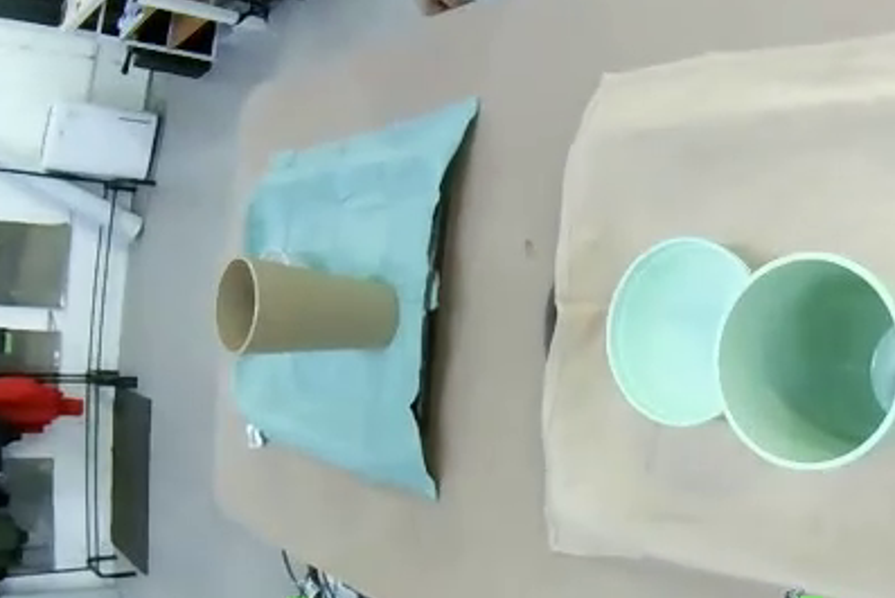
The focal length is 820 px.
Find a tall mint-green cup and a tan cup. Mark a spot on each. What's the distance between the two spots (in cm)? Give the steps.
Tall mint-green cup: at (837, 366), depth ≈ 43.2 cm
Tan cup: at (276, 305), depth ≈ 65.8 cm
Gap across the image ≈ 39.0 cm
Depth gap = 65.8 − 43.2 = 22.6 cm
Total distance = √(gap across the image² + depth gap²) = √(39.0² + 22.6²) = 45.1 cm
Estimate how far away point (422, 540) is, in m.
0.746
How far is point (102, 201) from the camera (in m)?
3.689
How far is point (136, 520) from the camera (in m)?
3.810
